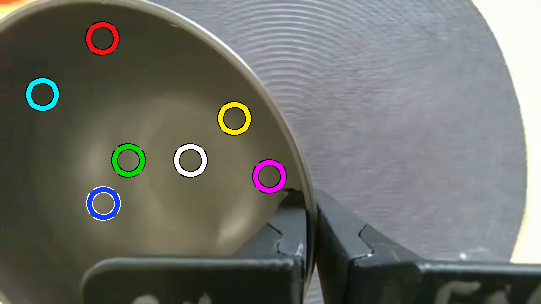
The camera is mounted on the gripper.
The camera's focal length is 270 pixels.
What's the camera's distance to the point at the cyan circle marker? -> around 4.4 inches
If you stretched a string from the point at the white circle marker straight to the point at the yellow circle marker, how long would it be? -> around 1.2 inches
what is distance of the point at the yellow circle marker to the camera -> around 4.7 inches
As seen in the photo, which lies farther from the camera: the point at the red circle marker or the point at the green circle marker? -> the point at the green circle marker
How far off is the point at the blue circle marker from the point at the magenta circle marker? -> around 3.3 inches
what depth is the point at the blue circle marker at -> around 5.2 inches
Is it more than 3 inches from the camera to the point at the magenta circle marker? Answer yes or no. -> yes
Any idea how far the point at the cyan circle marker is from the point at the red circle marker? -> around 1.5 inches
